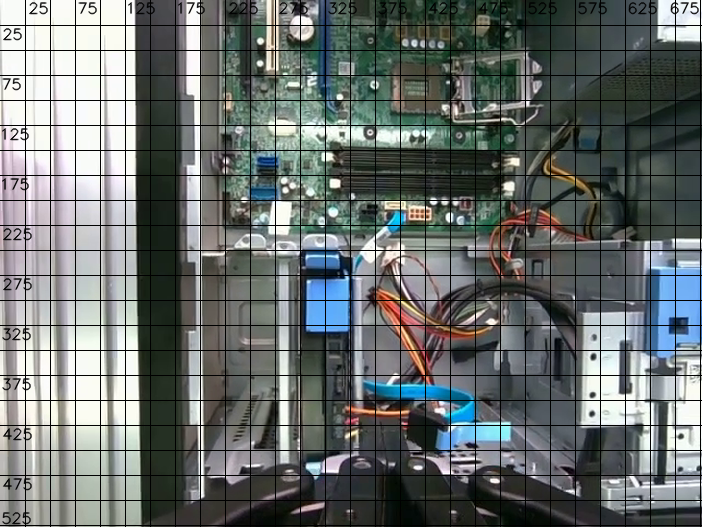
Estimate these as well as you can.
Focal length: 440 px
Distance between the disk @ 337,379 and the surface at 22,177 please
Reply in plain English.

The disk @ 337,379 and the surface at 22,177 are 316 mm apart.

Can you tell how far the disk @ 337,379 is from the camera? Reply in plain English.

The image puts the disk @ 337,379 at a depth of 223 mm.

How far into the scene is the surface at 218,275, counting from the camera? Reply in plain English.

The distance from the camera to the surface at 218,275 is 361 mm.

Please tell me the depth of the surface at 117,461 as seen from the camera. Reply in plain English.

The camera is separated from the surface at 117,461 by 365 mm.

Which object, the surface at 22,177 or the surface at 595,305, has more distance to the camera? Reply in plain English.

Between the surface at 22,177 and the surface at 595,305, the object deeper in the scene is the surface at 22,177.

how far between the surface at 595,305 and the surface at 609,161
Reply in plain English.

The estimated distance from the surface at 609,161 to the surface at 595,305 is 188 mm.

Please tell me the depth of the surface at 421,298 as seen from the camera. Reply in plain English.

In this image, the depth of the surface at 421,298 is roughly 374 mm.

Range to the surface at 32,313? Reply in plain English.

In this image, the depth of the surface at 32,313 is roughly 353 mm.

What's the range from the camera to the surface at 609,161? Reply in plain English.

From where the picture was taken, the surface at 609,161 is about 386 mm away.

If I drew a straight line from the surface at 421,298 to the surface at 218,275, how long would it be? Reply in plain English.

The distance of the surface at 421,298 from the surface at 218,275 is about 172 mm.

